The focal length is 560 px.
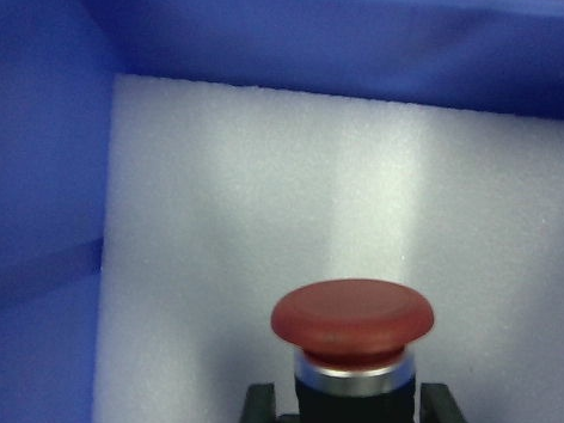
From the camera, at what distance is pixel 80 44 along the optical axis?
0.152m

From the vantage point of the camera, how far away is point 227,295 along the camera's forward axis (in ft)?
0.593

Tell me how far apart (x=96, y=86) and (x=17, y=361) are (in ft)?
0.256

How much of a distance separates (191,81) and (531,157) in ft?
0.350

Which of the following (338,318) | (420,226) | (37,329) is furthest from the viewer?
(420,226)

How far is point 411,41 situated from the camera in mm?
143

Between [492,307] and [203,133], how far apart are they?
4.15 inches

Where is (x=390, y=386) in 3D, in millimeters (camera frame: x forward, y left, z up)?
(128, -25, -41)

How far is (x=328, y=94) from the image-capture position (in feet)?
0.563

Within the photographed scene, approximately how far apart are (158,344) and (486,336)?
106mm

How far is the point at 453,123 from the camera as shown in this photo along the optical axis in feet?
0.548

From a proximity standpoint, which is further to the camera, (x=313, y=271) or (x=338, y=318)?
(x=313, y=271)

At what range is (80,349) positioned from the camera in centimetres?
17.5

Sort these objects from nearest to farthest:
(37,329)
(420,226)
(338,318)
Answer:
(338,318), (37,329), (420,226)

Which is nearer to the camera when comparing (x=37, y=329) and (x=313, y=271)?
(x=37, y=329)

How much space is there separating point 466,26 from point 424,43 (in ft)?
0.039

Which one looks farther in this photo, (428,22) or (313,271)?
(313,271)

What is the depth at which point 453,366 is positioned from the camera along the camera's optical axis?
0.173m

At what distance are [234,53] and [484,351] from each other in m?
0.118

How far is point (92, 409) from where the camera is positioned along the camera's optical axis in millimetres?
188

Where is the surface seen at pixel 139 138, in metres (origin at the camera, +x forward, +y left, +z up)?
(0.178, 0.045, 0.023)

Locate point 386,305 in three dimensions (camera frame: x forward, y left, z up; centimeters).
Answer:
(13.4, -2.5, -2.3)

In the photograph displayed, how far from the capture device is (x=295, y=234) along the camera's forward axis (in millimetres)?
176
